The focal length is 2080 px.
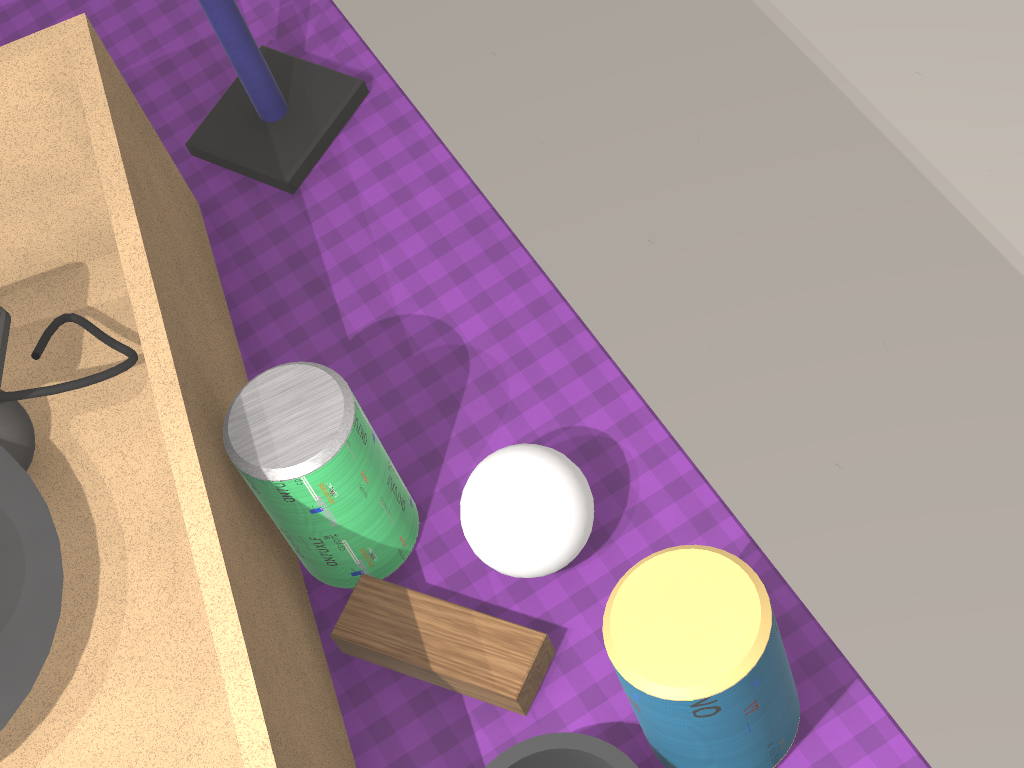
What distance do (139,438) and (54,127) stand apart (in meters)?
0.177

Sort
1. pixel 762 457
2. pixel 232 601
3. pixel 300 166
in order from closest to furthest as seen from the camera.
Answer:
pixel 232 601, pixel 300 166, pixel 762 457

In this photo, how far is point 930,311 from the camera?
1.871 meters

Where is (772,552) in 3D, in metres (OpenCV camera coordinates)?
(0.223, 0.144, 1.780)

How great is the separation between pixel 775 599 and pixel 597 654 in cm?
9.1

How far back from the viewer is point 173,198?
45.32 inches

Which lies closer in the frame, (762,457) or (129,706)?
(129,706)

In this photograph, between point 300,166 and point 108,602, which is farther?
point 300,166

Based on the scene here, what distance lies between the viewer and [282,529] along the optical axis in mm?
1032

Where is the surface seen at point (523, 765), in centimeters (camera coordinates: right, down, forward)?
(0.5, 17.5, 95.4)

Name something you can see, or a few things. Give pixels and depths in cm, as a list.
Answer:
- ball [527,510]: 100.1 cm

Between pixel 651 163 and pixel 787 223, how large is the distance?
158 millimetres

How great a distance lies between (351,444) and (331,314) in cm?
20.0

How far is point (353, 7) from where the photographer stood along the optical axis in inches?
88.35

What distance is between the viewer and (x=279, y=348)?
1167 mm

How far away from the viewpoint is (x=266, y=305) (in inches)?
46.69

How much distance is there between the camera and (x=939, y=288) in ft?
6.172

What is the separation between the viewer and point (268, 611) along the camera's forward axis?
952mm
